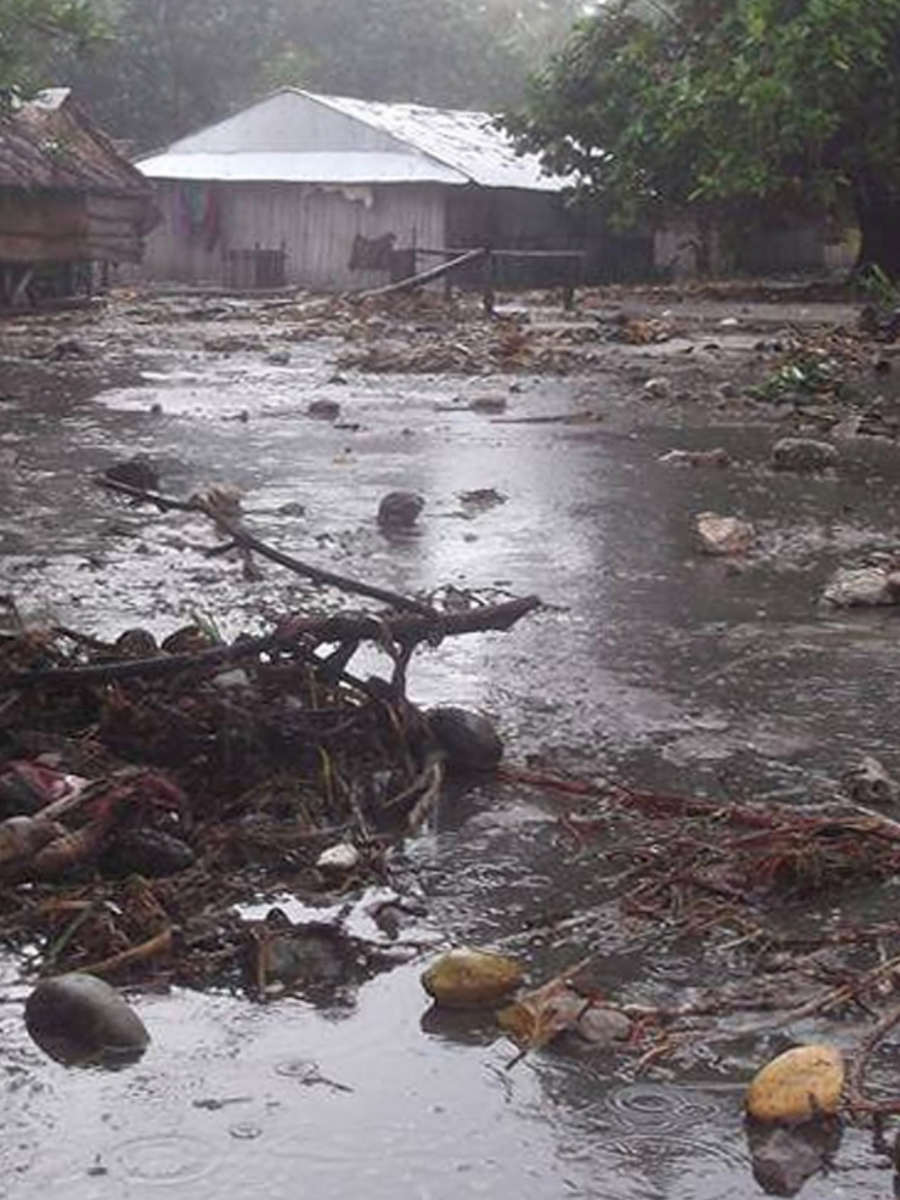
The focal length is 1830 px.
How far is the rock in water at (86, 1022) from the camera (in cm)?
303.1
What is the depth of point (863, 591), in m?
6.613
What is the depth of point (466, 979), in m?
3.203
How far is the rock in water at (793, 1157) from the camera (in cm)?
265.0
